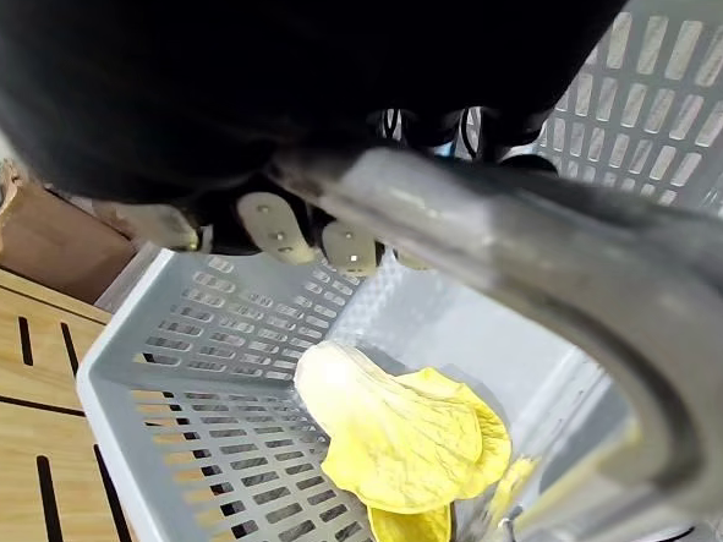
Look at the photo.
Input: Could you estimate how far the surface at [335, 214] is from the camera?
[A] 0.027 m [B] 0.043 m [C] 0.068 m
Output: C
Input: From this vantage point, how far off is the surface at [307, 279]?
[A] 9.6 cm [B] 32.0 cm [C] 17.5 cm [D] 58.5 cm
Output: B
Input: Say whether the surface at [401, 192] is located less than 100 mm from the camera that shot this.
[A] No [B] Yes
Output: B
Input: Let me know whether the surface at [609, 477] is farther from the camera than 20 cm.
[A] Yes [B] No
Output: B
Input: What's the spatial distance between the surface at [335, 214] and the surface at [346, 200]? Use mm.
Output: 6 mm.
